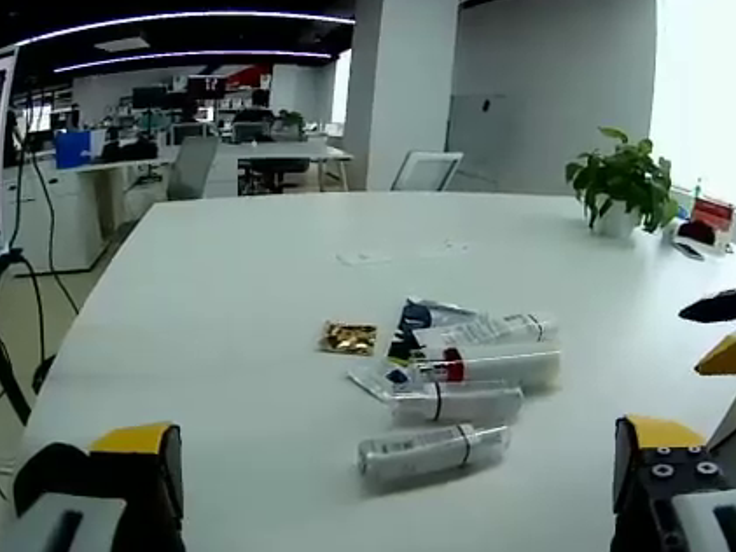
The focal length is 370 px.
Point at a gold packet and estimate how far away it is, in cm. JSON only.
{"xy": [347, 338], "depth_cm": 43.6}
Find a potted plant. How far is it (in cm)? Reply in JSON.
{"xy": [623, 187], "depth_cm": 93.7}
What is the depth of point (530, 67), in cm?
301.7
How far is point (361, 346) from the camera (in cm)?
42.2
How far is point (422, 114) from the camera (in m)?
3.058
